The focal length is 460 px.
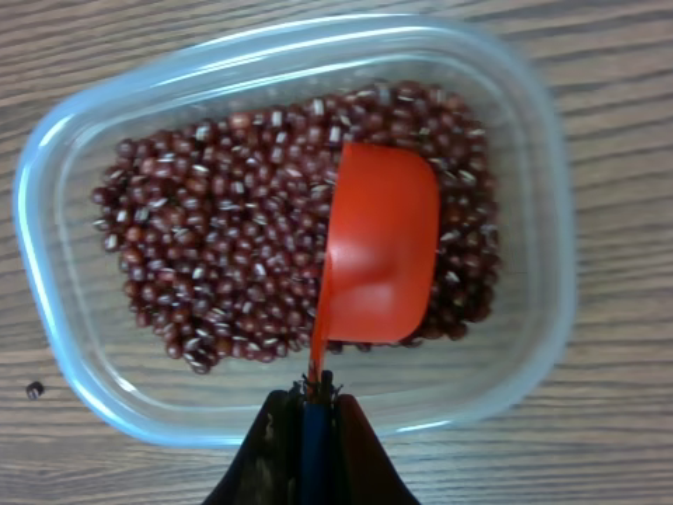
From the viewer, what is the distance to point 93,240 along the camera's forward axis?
0.211m

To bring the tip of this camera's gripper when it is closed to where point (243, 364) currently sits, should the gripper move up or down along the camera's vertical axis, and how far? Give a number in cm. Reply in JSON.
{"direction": "down", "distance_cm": 2.0}

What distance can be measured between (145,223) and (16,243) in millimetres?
104

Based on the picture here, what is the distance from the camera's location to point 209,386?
22.4 cm

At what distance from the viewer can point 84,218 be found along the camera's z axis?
209 millimetres

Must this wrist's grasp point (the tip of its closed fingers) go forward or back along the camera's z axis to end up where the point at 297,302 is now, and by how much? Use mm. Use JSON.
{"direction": "forward", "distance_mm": 74}

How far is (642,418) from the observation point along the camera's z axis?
205 mm

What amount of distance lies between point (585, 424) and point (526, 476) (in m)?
0.037

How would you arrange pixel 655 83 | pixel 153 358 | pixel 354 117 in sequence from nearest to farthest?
pixel 354 117, pixel 655 83, pixel 153 358

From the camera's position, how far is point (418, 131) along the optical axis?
150 mm

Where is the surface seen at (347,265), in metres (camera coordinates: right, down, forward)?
(0.003, 0.004, 0.124)

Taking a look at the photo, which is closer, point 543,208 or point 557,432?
point 543,208

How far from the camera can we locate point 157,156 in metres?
0.155

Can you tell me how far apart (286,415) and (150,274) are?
0.354 feet

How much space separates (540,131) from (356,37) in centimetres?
8.1

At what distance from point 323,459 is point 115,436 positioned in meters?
0.210

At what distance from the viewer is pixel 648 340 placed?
19.6cm

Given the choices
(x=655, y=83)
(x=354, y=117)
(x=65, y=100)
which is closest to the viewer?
(x=354, y=117)

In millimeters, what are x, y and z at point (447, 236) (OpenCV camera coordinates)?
(38, -6, 157)

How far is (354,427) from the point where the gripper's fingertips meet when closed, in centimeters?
2.0

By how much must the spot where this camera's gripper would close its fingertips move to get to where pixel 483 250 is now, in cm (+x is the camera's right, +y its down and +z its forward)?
(5.2, -3.5, 6.2)

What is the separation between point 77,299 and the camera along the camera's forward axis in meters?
0.219

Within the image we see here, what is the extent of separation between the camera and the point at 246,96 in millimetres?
188

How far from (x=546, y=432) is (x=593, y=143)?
5.11 inches

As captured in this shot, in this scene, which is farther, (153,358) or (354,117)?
(153,358)

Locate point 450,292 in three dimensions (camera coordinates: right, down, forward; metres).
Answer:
(0.040, 0.014, 0.161)
